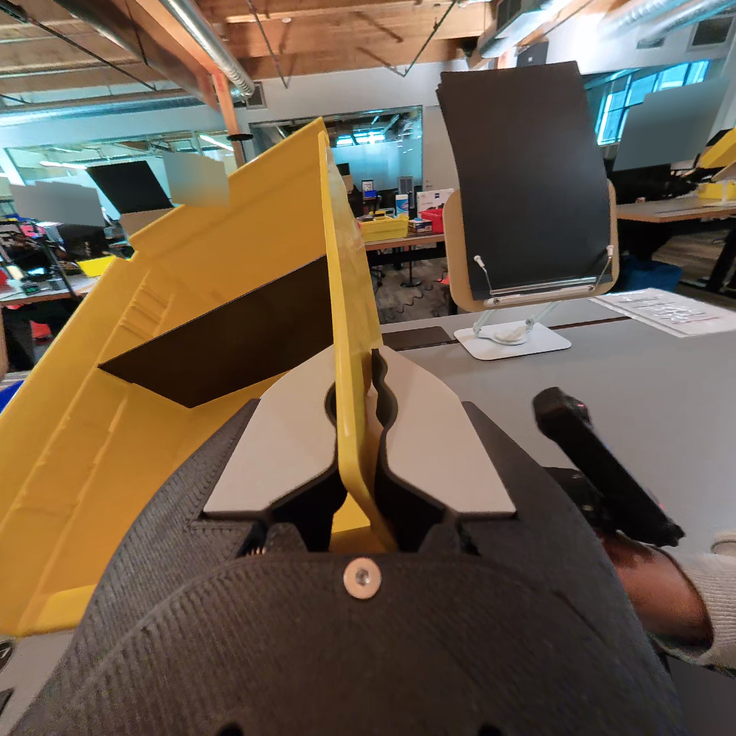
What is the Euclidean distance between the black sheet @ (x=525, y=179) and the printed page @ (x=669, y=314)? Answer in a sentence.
In the real scene, the black sheet @ (x=525, y=179) and the printed page @ (x=669, y=314) are separated by 54.2 centimeters, point to point.
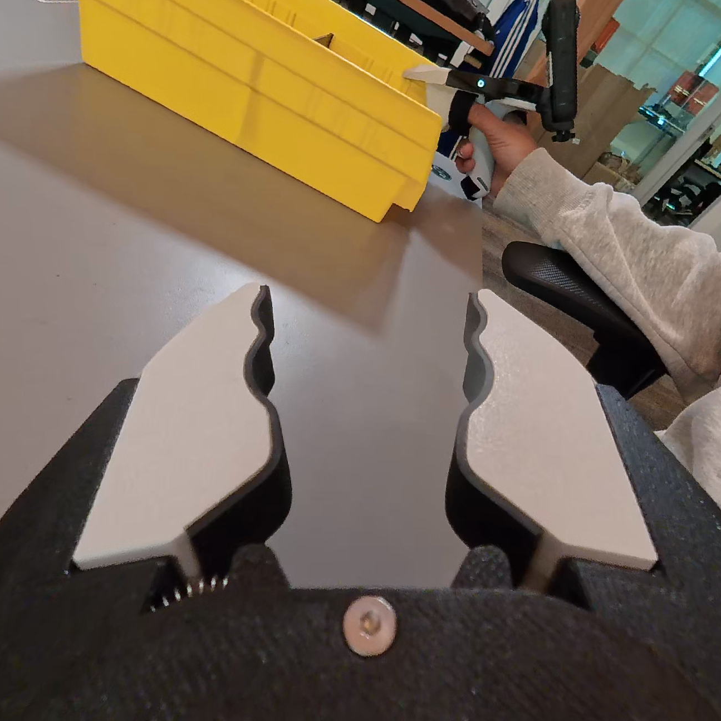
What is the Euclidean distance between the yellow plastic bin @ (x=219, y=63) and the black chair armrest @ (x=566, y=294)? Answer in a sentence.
In the real scene, the yellow plastic bin @ (x=219, y=63) and the black chair armrest @ (x=566, y=294) are separated by 33.4 centimeters, point to point.
